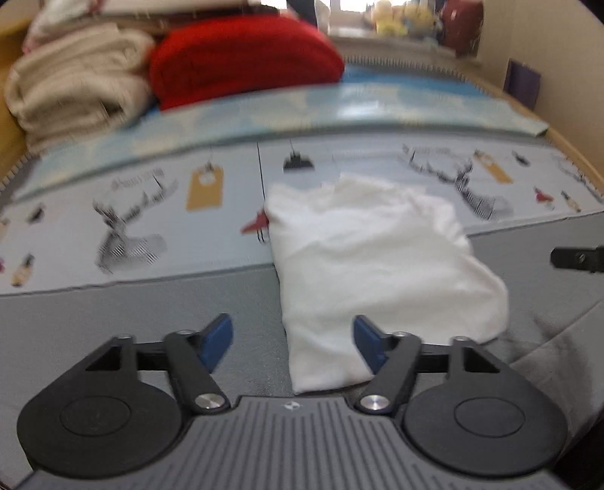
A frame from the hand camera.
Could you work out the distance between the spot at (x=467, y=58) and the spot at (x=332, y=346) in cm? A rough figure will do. 169 centimeters
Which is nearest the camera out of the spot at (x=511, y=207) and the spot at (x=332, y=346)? the spot at (x=332, y=346)
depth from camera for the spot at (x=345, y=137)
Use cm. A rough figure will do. 57 centimeters
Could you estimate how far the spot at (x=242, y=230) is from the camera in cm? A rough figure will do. 39 centimeters
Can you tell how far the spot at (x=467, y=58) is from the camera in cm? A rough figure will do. 106 centimeters
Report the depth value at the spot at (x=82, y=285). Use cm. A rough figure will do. 33 centimeters
